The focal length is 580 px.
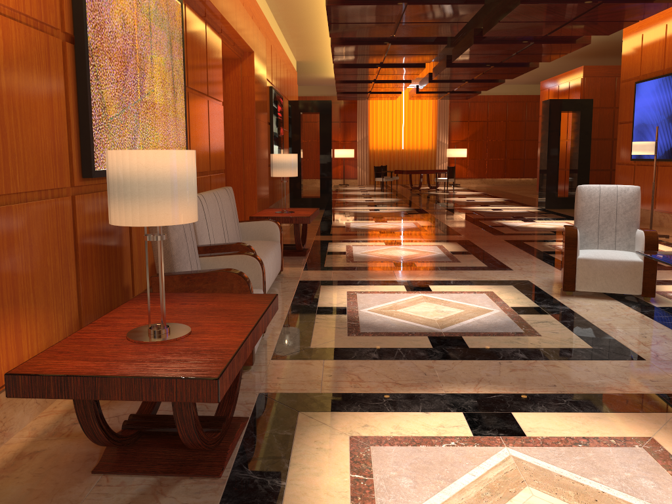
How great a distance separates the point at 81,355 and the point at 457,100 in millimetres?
23932

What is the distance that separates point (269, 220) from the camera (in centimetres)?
604

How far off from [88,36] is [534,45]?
9.56 m

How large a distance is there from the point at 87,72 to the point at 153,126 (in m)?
1.11

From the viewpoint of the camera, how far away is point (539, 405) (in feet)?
9.55

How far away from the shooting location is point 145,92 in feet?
13.3

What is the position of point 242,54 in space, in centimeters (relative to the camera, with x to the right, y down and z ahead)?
(-133, -249, 830)

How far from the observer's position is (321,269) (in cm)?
643

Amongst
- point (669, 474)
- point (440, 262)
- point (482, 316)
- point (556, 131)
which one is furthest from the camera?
point (556, 131)

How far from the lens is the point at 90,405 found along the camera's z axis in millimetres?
2080

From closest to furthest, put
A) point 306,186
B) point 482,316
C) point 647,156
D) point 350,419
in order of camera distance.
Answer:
point 350,419 < point 482,316 < point 647,156 < point 306,186

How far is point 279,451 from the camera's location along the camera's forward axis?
8.10ft

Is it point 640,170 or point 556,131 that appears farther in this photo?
point 556,131

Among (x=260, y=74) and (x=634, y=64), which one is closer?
(x=260, y=74)

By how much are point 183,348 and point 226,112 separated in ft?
22.1

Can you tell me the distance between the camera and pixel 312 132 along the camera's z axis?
81.2 feet

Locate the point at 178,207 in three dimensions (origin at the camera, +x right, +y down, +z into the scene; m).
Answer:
(-0.59, -0.08, 2.17)

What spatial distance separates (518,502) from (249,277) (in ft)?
7.52

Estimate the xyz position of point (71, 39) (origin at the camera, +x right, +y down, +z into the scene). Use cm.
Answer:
(-142, -102, 313)

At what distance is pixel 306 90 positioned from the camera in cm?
2458

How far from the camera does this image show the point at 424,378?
328cm

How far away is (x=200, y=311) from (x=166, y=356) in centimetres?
61

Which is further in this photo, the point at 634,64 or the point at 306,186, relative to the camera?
the point at 306,186
